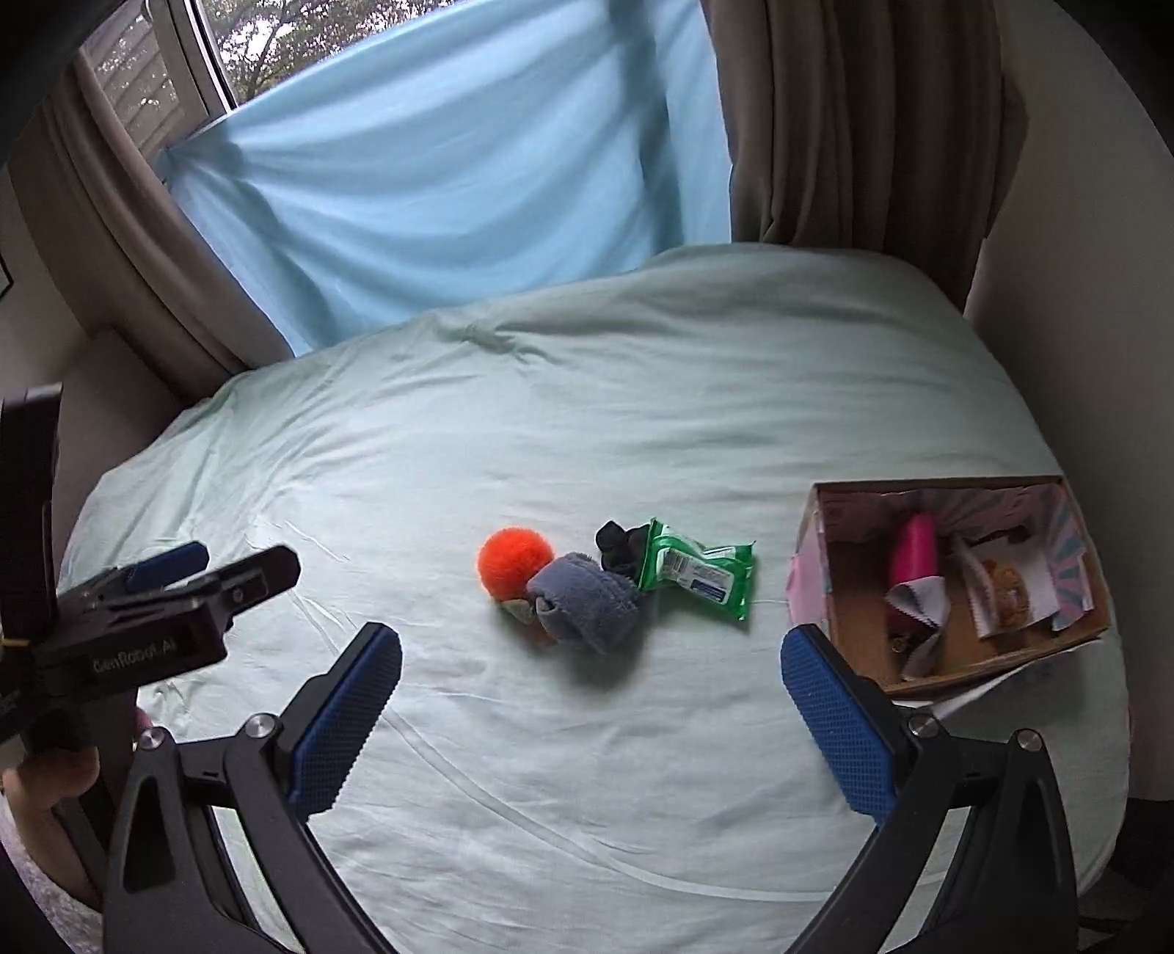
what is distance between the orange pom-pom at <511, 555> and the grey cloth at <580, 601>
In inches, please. 3.3 inches.
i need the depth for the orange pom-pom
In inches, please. 15.9 inches.
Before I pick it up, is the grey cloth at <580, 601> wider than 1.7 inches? Yes.
